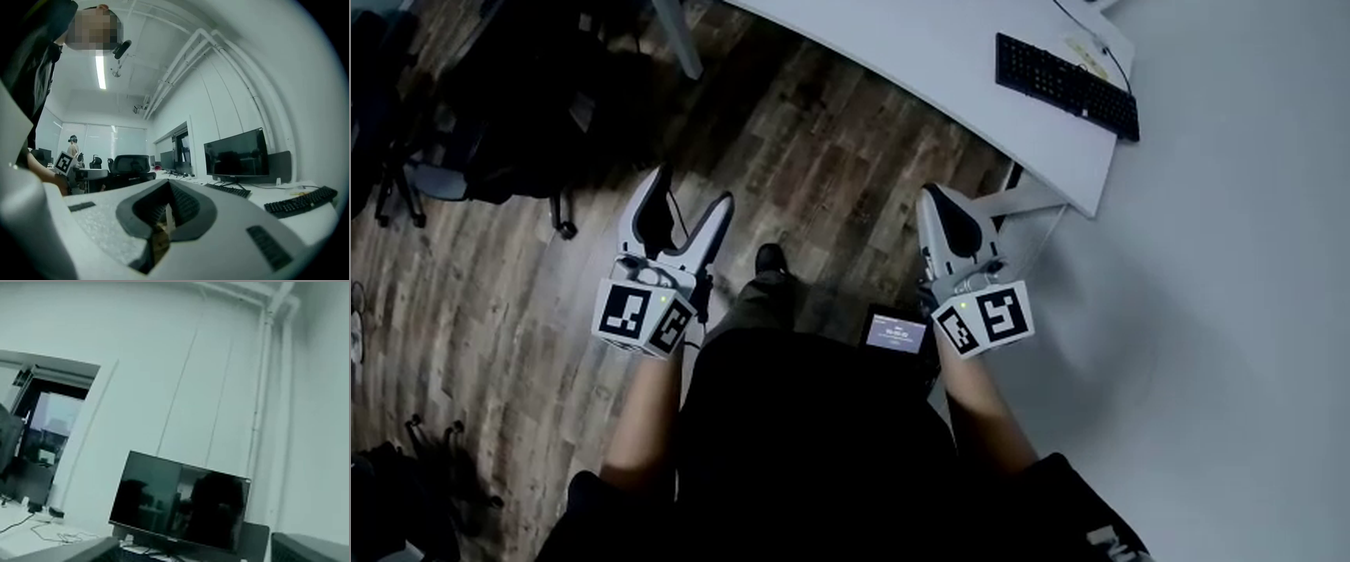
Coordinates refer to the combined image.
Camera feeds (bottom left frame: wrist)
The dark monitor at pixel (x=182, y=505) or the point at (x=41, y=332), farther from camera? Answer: the point at (x=41, y=332)
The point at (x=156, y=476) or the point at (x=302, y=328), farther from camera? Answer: the point at (x=302, y=328)
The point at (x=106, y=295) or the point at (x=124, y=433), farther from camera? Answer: the point at (x=106, y=295)
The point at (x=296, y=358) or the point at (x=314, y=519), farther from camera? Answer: the point at (x=296, y=358)
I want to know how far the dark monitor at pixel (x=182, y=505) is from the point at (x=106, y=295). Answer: 1.94 m
